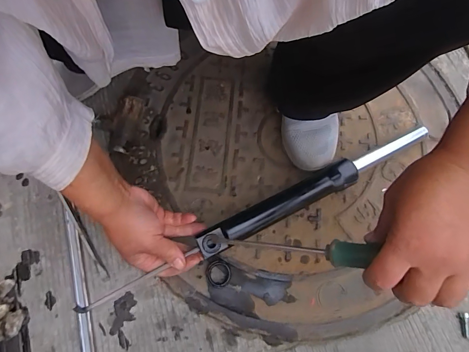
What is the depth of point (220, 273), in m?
0.466
